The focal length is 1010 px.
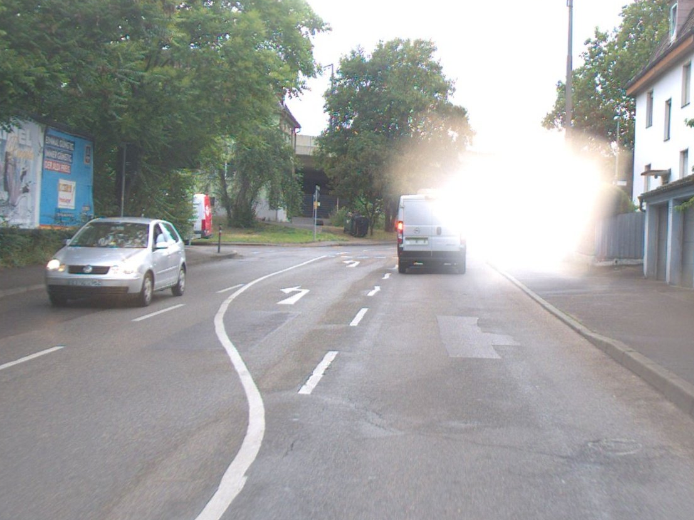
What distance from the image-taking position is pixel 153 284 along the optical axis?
18022 millimetres

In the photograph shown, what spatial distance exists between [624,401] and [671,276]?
17.9 metres

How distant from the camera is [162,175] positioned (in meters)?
33.4

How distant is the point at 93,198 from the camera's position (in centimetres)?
2963

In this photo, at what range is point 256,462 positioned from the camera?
6.48 m

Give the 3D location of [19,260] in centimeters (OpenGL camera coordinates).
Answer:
(-739, 1, -2380)

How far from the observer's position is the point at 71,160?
2804 cm

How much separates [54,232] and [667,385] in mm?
20582

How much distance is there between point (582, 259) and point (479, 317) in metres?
18.5

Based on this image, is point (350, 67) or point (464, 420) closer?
point (464, 420)

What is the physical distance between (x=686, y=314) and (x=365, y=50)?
201ft

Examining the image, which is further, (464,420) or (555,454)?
(464,420)

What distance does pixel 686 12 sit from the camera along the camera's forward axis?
3645 cm

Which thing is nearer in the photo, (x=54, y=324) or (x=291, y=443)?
(x=291, y=443)

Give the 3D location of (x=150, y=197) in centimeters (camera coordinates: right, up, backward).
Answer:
(-629, 195, -3334)

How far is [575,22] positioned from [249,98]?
44.5ft

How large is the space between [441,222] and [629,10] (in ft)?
129

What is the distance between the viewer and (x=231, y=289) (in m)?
22.0

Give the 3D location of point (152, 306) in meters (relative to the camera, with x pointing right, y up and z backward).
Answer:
(-3.36, -0.75, -18.01)

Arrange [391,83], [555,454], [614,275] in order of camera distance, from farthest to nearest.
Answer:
[391,83] → [614,275] → [555,454]

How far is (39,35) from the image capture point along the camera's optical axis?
2040 centimetres

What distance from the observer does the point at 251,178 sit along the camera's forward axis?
2474 inches

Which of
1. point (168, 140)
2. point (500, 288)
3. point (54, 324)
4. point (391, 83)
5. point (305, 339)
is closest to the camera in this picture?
point (305, 339)
